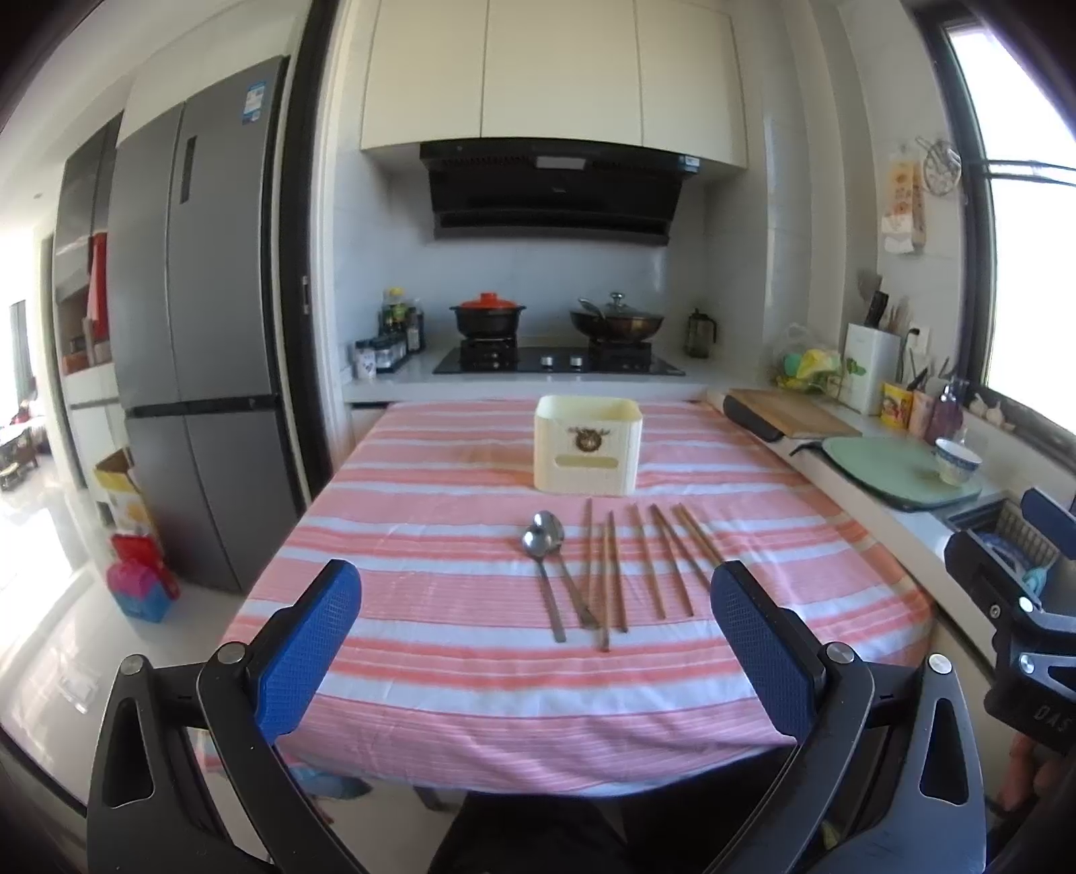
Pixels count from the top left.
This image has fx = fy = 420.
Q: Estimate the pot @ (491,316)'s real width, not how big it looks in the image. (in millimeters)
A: 201 mm
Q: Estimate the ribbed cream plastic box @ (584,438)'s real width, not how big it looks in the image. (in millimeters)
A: 157 mm
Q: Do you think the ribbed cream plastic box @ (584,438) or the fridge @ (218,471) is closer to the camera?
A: the ribbed cream plastic box
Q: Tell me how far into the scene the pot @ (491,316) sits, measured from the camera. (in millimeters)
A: 1239 mm
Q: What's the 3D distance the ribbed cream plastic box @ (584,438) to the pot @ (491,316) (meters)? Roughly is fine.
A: 0.77 m
